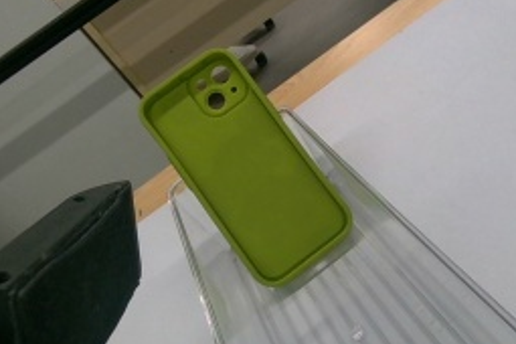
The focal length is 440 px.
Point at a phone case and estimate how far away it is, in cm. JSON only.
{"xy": [251, 173], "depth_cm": 29.3}
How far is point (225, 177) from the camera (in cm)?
29.2
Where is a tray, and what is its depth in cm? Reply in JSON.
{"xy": [389, 334], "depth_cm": 23.5}
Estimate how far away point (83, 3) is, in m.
0.94
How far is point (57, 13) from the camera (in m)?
1.18
